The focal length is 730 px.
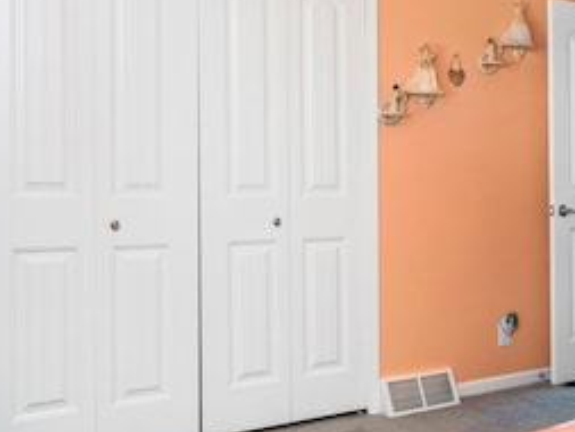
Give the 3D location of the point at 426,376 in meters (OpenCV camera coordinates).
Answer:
(0.67, 0.76, 3.47)

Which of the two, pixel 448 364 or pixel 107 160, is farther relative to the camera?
pixel 448 364

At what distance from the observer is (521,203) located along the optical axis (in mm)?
3719

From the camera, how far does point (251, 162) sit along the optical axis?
3.18 meters

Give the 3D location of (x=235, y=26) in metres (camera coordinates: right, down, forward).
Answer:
(-0.20, -0.79, 3.13)

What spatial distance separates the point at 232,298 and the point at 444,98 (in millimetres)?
1373

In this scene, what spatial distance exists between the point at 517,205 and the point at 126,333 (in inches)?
77.8

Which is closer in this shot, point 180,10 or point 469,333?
point 180,10

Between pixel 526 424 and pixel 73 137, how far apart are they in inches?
85.0

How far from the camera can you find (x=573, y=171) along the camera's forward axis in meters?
3.66

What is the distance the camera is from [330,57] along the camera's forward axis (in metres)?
3.28

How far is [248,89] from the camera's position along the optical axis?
10.3ft

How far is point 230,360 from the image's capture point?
10.4 ft

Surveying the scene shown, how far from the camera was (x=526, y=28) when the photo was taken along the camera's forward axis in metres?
3.49

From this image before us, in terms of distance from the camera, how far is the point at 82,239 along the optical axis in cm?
295

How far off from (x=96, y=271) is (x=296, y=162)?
90 cm

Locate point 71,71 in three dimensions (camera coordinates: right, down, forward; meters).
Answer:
(-0.76, -0.54, 2.90)

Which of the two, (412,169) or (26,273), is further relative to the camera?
(412,169)

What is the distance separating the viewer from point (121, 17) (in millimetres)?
2966

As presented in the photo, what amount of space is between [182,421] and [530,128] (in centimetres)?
219

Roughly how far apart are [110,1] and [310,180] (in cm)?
106
